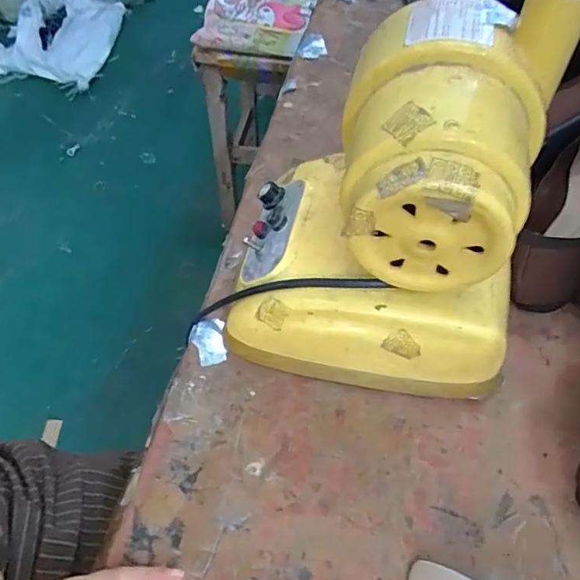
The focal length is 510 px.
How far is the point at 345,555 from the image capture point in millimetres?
319

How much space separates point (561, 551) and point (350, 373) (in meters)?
0.18

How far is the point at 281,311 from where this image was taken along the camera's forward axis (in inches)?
13.98

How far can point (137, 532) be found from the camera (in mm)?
334

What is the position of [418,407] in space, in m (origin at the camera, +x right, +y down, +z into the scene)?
(0.097, 0.089, 0.375)

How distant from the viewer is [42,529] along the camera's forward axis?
381 mm

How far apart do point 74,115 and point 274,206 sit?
163.8 centimetres

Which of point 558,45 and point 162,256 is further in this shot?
point 162,256

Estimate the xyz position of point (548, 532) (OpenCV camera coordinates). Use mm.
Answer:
(173, 162, 324)

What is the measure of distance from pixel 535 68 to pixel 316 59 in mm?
408

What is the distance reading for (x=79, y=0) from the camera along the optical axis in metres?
1.99

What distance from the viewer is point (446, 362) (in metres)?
0.34

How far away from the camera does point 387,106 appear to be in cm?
27.7

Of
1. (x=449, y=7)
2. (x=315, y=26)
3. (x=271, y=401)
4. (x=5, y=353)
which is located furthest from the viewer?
(x=5, y=353)

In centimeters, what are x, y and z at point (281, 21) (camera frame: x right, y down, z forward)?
(-1.5, -53.2, 104.2)

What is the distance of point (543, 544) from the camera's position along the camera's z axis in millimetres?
320

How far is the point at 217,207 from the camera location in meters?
1.44

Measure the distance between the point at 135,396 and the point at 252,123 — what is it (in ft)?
2.55

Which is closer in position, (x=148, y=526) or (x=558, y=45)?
(x=558, y=45)

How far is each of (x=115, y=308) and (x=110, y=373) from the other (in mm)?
172

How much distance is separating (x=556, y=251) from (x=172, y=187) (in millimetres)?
1326

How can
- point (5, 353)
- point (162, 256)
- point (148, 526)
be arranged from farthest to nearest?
point (162, 256), point (5, 353), point (148, 526)

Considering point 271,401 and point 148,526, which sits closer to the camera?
point 148,526
